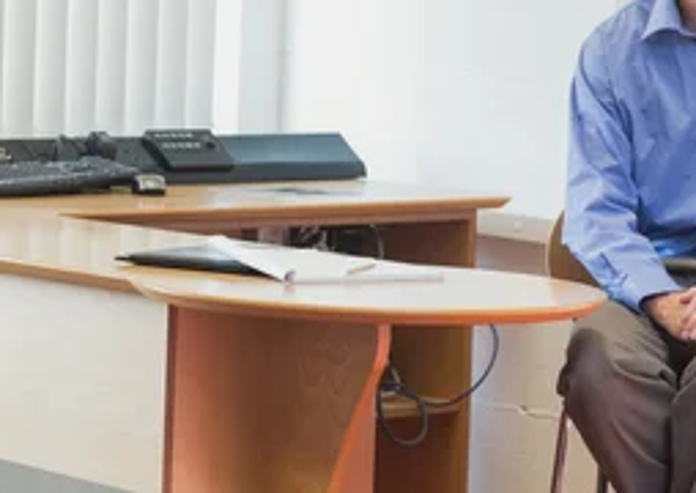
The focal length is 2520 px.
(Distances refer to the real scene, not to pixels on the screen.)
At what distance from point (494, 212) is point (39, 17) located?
47.0 inches

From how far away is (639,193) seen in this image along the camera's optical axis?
14.9 ft

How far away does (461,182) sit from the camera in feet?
18.8

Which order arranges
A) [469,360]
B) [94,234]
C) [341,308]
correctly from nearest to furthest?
[341,308] < [94,234] < [469,360]

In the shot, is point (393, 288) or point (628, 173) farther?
point (628, 173)

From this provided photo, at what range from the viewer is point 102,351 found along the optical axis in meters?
3.74

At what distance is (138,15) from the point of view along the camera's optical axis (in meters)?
6.13

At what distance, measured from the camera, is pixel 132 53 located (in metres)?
6.14

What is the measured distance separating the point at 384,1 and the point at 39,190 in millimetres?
1368

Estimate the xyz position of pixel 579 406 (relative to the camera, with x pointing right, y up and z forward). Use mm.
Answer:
(391, -271, 4277)

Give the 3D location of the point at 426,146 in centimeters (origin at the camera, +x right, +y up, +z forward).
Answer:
(18, 23, 583)

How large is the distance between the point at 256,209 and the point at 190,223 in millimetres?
133

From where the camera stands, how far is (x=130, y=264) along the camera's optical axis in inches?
150

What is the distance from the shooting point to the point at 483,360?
5736 millimetres

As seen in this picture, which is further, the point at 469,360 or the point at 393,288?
the point at 469,360

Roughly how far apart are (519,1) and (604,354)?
1.57 m

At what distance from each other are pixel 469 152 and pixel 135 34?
37.1 inches

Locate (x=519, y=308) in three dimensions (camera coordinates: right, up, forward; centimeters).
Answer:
(24, -9, 359)

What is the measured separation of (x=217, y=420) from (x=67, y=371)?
266 millimetres

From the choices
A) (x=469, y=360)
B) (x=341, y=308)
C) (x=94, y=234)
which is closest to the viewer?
(x=341, y=308)

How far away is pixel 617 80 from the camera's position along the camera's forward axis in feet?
14.9

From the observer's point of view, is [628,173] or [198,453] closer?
[198,453]

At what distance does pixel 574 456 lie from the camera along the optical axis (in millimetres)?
5554
